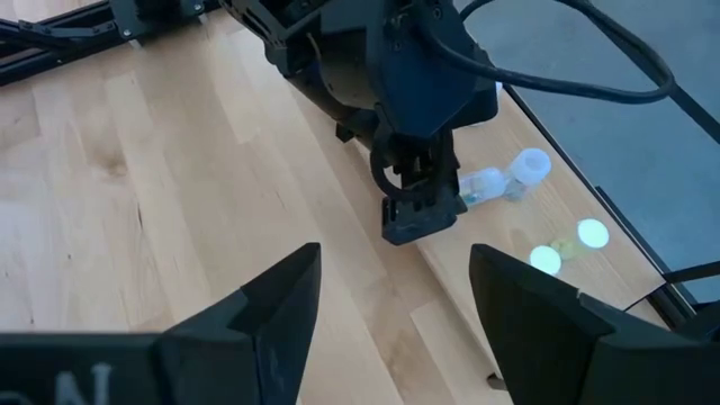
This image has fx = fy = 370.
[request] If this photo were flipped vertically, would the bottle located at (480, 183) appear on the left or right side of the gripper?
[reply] right
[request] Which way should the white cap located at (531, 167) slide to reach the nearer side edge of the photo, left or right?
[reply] right
